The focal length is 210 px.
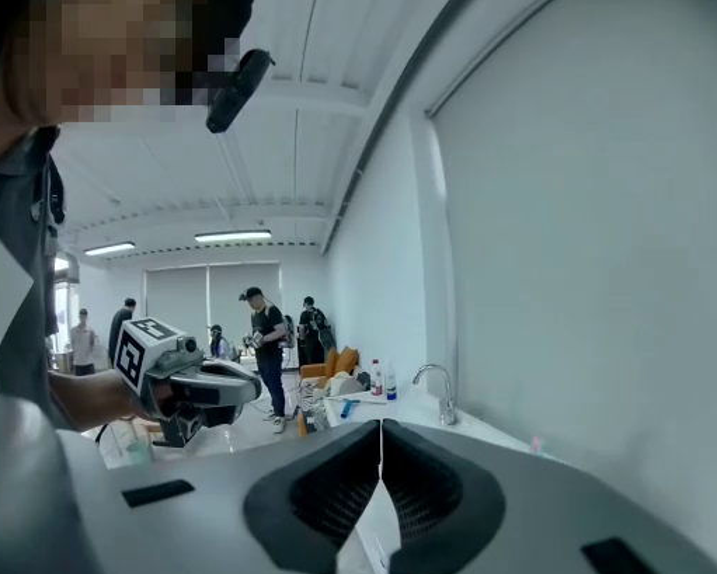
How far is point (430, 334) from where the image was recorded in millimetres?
1024

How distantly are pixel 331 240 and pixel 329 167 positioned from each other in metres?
1.843

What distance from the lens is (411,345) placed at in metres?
1.157

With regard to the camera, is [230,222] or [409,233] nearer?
[409,233]

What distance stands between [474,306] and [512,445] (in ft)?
2.082

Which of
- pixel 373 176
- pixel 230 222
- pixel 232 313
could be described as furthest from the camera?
pixel 232 313

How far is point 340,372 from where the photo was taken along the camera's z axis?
2.142m

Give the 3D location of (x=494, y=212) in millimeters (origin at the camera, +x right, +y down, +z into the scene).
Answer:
(594, -349, 818)

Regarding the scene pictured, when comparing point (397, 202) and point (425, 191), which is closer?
point (425, 191)

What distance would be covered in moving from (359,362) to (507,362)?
5.789 ft

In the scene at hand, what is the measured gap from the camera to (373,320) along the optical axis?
5.924 feet

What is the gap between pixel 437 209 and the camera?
1129 millimetres

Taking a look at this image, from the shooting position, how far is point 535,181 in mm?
612

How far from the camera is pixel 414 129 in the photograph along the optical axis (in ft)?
3.836

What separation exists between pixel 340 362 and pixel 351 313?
0.613m

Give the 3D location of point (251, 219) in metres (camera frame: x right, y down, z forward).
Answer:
(-1.523, -0.975, 2.897)

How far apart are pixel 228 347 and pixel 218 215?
199.2cm

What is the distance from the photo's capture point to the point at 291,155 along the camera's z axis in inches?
79.15

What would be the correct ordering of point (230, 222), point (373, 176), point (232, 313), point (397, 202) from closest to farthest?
point (397, 202)
point (373, 176)
point (230, 222)
point (232, 313)

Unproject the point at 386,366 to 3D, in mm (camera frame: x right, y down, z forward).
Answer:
(144, 422, 1058)

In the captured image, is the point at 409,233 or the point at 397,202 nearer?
the point at 409,233

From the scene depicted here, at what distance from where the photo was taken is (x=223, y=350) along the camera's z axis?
304.4cm

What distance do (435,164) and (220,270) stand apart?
4.388 meters
